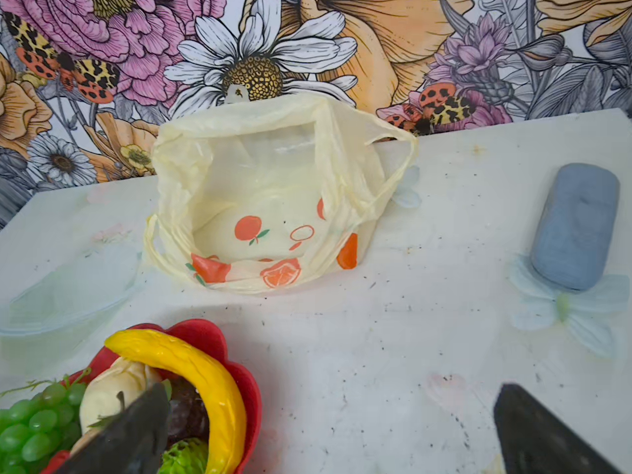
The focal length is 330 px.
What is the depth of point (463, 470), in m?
0.263
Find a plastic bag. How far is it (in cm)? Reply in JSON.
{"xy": [274, 184], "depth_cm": 55.3}
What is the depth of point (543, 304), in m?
0.329
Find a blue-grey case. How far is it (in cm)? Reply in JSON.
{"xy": [575, 228], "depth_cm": 33.4}
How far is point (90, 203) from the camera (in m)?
0.651
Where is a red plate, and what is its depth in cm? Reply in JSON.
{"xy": [198, 333], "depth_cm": 34.7}
